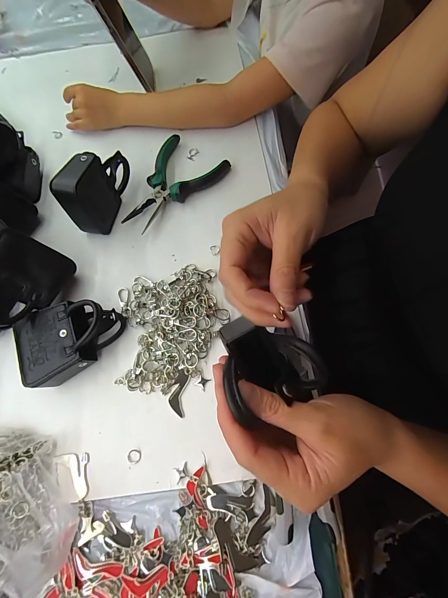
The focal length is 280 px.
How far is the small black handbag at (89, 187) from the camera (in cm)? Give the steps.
Edges: (89, 152), (89, 233)
Real size parallel to the image plane ~ 10.0 cm
Size in the image = 233 - 152 = 81 px
Distance from the camera = focal length * real size / size in the image = 280 * 10.0 / 81 = 34.6 cm
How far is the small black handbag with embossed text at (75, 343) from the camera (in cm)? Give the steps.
Edges: (17, 357), (126, 321)
Real size parallel to the image plane ~ 11.9 cm
Size in the image = sqrt((126 - 17)**2 + (357 - 321)**2) = 115 px
Distance from the camera = focal length * real size / size in the image = 280 * 11.9 / 115 = 29.0 cm
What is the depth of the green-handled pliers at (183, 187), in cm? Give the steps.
Edges: (173, 134), (127, 221)
Real size parallel to the image plane ~ 13.0 cm
Size in the image = sqrt((173 - 127)**2 + (221 - 134)**2) = 98 px
Distance from the camera = focal length * real size / size in the image = 280 * 13.0 / 98 = 37.1 cm
